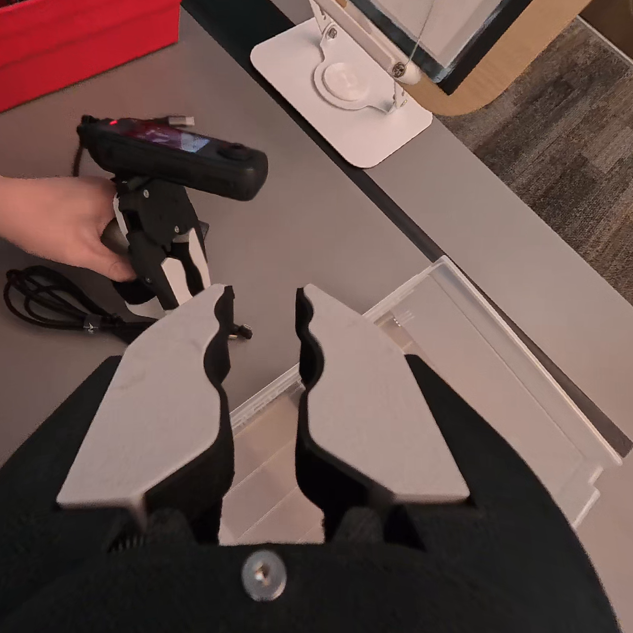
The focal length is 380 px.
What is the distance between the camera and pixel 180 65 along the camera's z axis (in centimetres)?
44.9

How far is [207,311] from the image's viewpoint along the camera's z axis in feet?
0.35

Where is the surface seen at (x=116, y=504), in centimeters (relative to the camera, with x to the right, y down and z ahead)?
(-3.3, 3.1, 5.9)

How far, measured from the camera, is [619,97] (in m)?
2.01

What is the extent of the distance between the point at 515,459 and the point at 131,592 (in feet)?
0.22

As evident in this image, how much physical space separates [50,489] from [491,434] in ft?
0.27

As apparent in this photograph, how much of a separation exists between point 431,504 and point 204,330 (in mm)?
66

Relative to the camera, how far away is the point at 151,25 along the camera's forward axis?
406 mm

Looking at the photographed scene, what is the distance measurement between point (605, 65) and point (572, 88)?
1.065 ft

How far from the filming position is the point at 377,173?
488 mm

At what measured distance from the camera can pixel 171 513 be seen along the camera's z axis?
0.192 feet

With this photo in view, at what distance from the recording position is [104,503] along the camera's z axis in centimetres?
5.9

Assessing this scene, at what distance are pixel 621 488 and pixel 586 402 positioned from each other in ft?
0.30

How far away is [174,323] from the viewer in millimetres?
102

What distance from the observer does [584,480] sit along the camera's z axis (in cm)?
33.4

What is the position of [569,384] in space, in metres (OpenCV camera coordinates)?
(0.280, 0.076, 0.474)

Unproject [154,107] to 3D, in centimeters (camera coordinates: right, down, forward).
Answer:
(-19.3, -24.6, 42.1)
